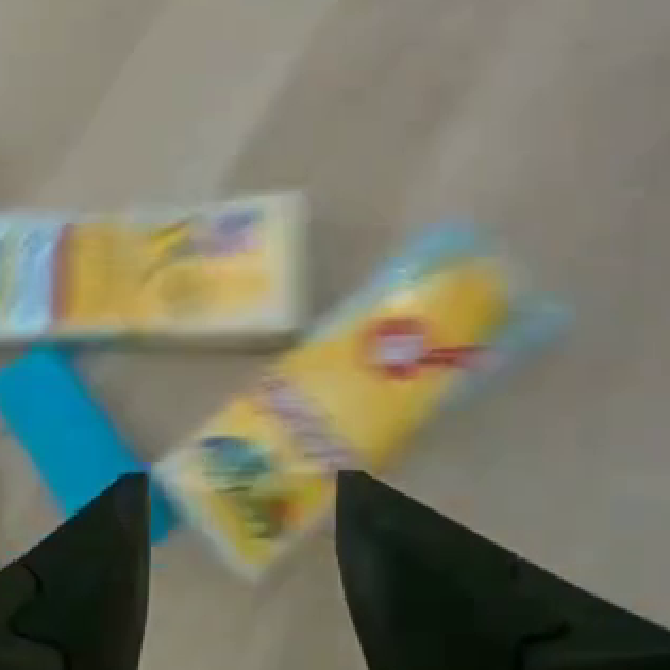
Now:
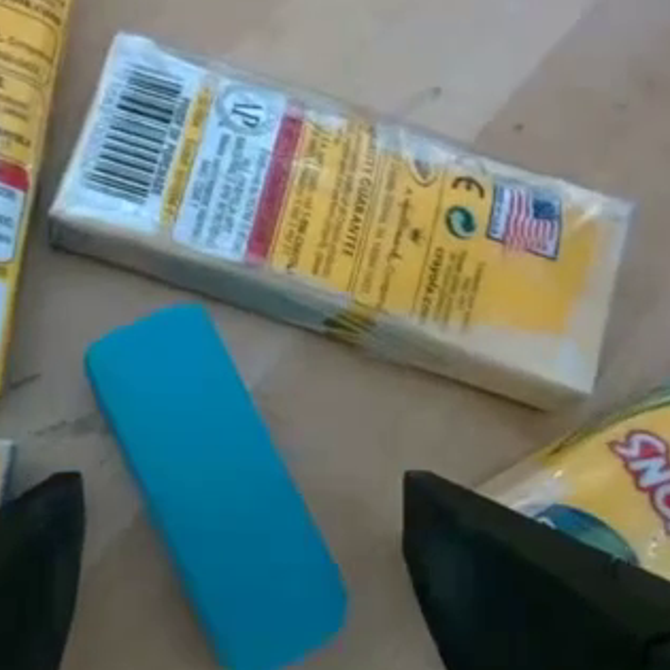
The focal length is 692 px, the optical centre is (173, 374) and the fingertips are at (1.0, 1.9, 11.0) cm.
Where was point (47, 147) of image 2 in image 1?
out of view
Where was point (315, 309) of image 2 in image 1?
[105, 338]
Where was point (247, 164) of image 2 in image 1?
[39, 272]
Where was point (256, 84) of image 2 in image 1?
[41, 218]
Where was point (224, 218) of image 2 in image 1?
[33, 307]
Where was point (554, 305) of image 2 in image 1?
[256, 281]
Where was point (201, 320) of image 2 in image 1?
[44, 361]
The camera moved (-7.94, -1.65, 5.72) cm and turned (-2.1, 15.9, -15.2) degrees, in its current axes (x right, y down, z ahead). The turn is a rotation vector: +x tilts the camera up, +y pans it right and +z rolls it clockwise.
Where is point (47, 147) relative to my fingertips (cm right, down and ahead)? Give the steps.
Same point in image 1: out of view, so can't triangulate
Depth ≈ 11.2 cm
Right of the camera = (x − centre x) × depth ÷ focal length = (47 − 173) × 11.2 ÷ 692 = -2.0 cm
Down from the camera = (y − centre y) × depth ÷ focal length = (147 − 374) × 11.2 ÷ 692 = -3.7 cm
Offset = (right, down, depth) − fingertips = (-2.0, -3.7, 11.2) − (1.0, 1.9, 11.0) = (-3.0, -5.6, 0.2) cm
Between the fingers? no
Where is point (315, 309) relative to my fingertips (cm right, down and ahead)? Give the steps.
Same point in image 1: (105, 338)
Lens distortion: small
Corrected for the turn = (105, 338) rotated by (2.1, -15.9, 15.2) degrees = (-81, 265)
Shift in x = -81 − 315 = -396 px
Pixels from centre = -81 − 173 = -254 px
Depth = (focal length × move right − pixels from centre × move ahead) ÷ shift = (692 × (-7.94) − (-254) × 5.72) ÷ (-396) = (-5494.48 − (-1452.88)) ÷ (-396) = -4041.6 ÷ (-396) = 10.2 cm
Right of the camera = (x − centre x) × depth ÷ focal length = (315 − 173) × 10.2 ÷ 692 = 2.1 cm
Down from the camera = (y − centre y) × depth ÷ focal length = (309 − 374) × 10.2 ÷ 692 = -1.0 cm
Offset = (right, down, depth) − fingertips = (2.1, -1.0, 10.2) − (1.0, 1.9, 11.0) = (1.1, -2.9, -0.8) cm
Between the fingers? no
